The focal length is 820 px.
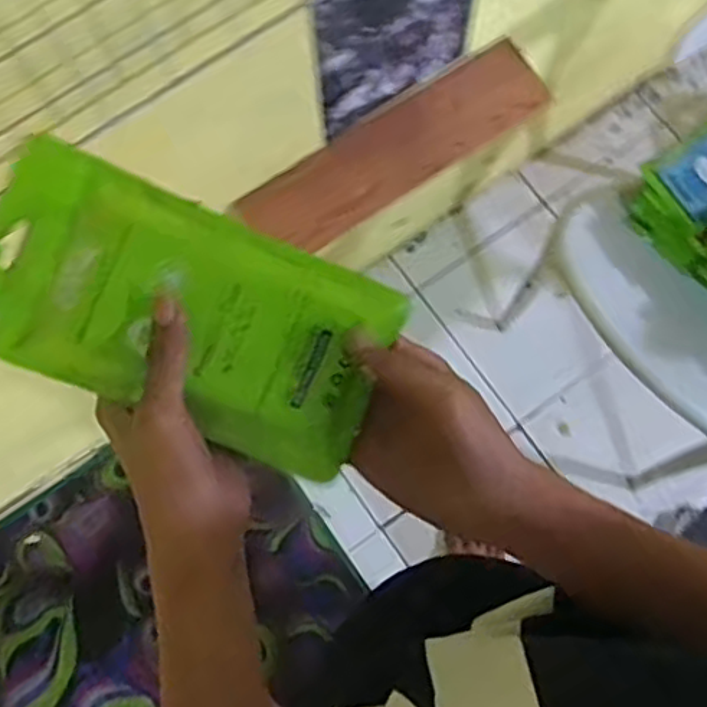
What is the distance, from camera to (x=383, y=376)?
1.370 ft

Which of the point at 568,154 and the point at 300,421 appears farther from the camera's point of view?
the point at 568,154

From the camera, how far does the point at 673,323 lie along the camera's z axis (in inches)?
40.72

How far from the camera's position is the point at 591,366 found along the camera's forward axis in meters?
1.397

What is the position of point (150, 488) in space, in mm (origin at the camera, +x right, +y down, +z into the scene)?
(-102, 67, 418)

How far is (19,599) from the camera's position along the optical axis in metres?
1.351

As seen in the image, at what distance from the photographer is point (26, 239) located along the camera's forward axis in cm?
41.2

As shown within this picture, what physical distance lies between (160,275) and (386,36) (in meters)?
0.500

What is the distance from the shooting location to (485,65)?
948mm

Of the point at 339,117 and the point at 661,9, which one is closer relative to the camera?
the point at 339,117

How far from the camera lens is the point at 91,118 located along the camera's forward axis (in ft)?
2.065

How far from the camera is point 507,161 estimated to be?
4.903ft

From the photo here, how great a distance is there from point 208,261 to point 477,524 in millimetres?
194

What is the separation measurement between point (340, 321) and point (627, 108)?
1.355m

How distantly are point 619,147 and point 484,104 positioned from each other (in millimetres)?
705

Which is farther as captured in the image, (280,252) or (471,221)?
(471,221)

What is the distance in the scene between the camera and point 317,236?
97.9cm

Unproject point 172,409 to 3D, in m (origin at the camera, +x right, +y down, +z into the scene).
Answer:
(-0.088, 0.027, 0.402)

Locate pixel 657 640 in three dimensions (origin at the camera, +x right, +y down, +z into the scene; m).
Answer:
(0.156, 0.147, 0.425)

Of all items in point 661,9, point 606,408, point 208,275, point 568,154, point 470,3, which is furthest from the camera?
point 568,154

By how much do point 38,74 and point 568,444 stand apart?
1.115 m

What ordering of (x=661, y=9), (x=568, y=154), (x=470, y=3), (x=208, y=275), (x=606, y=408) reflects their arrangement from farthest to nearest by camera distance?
1. (x=568, y=154)
2. (x=606, y=408)
3. (x=661, y=9)
4. (x=470, y=3)
5. (x=208, y=275)

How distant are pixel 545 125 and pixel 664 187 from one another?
552 mm
